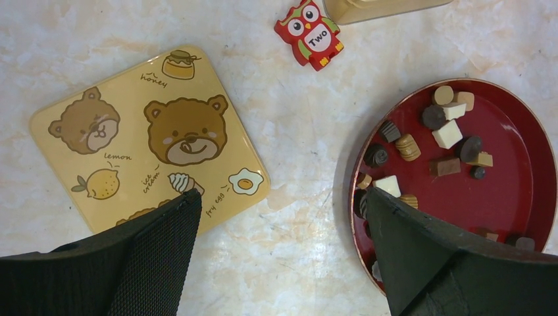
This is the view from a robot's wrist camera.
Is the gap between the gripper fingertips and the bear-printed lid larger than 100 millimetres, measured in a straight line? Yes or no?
yes
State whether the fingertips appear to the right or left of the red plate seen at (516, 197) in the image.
left
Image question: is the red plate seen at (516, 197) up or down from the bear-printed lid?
down
